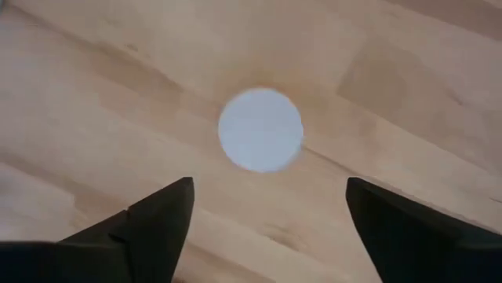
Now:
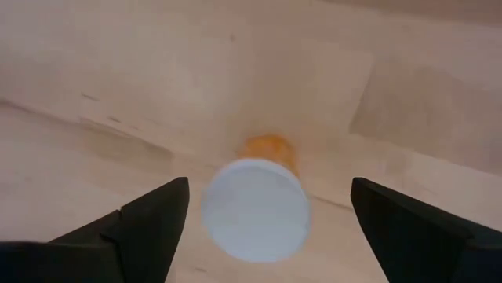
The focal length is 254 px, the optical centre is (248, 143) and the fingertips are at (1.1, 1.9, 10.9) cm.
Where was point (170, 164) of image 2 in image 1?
[179, 98]
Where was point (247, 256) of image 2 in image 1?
[250, 164]
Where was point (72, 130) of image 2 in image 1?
[87, 50]
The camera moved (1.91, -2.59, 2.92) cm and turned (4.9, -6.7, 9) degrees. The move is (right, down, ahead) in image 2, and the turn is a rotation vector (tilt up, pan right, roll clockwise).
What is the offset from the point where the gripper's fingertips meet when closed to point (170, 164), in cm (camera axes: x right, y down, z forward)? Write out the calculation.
Same point in image 1: (179, 98)
Lens distortion: small
Without the rotation = (179, 98) rotated by (-4.9, 6.7, -9) degrees = (206, 130)
Disparity in x = 206 - 170 = 36 px
Pixels from centre = 206 - 248 = -42 px
Depth = (focal length × move right - pixels from centre × move ahead) / disparity = (254 × 1.91 - (-42) × 2.92) / 36 = (485.14 - (-122.64)) / 36 = 607.78 / 36 = 16.9 cm
Right of the camera = (x - centre x) × depth / focal length = (170 - 248) × 16.9 / 254 = -5.2 cm
Down from the camera = (y - centre y) × depth / focal length = (164 - 143) × 16.9 / 254 = 1.4 cm
From the fingertips = (right, down, depth) - fingertips = (-5.2, 1.4, 16.9) - (1.1, 1.9, 10.9) = (-6.3, -0.5, 6.0) cm
Between the fingers? no
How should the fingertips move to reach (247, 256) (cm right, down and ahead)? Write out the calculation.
Same point in image 1: (250, 164)
Lens distortion: small
Without the rotation = (250, 164) rotated by (-4.9, 6.7, -9) degrees = (285, 183)
Disparity in y = 183 - 256 = -73 px
Pixels from centre = 183 - 143 = 40 px
Depth = (focal length × move down - pixels from centre × move ahead) / disparity = (254 × (-2.59) - 40 × 2.92) / (-73) = (-657.86 - 116.8) / (-73) = -774.66 / (-73) = 10.6 cm
Right of the camera = (x - centre x) × depth / focal length = (247 - 248) × 10.6 / 254 = 0.0 cm
Down from the camera = (y - centre y) × depth / focal length = (256 - 143) × 10.6 / 254 = 4.7 cm
From the fingertips = (right, down, depth) - fingertips = (0.0, 4.7, 10.6) - (1.1, 1.9, 10.9) = (-1.1, 2.8, -0.3) cm
Between the fingers? no
